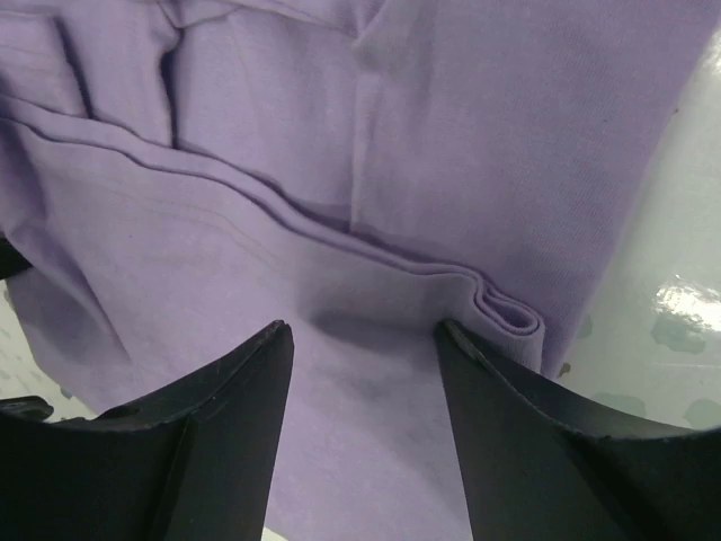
(1) I need the approach-axis distance from the fingertips to the cloth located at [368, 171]. Answer in a sentence.
Solution: The cloth lies ahead of the gripper tips, along the gripper axis, by 2.9 centimeters.
(2) Is the arm lined up on the cloth, give or take 2 centimeters? (Y/N)
Solution: N.
